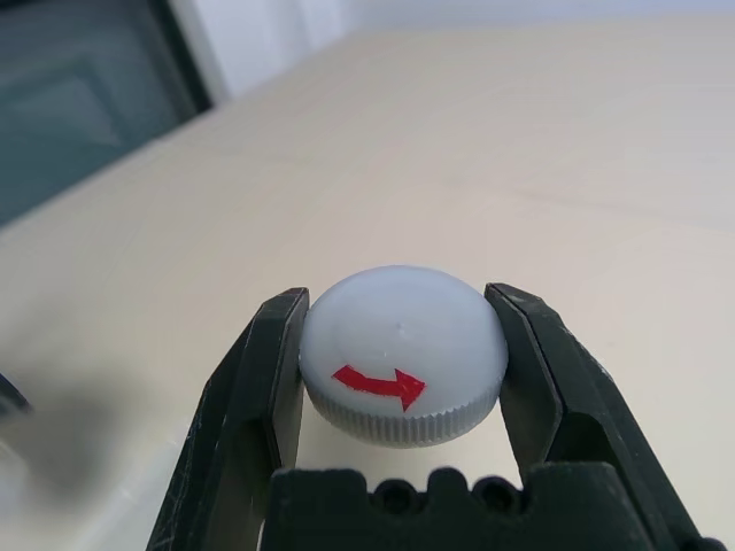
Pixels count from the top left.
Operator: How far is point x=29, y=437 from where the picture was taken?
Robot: Roughly 36.7 centimetres.
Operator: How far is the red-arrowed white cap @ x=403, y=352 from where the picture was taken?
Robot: Roughly 9.7 centimetres.
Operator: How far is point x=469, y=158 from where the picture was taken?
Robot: Roughly 56.5 centimetres.
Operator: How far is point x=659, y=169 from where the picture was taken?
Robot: Roughly 45.9 centimetres.
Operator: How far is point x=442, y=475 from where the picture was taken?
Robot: Roughly 6.5 centimetres.
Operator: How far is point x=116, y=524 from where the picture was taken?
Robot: Roughly 29.2 centimetres.
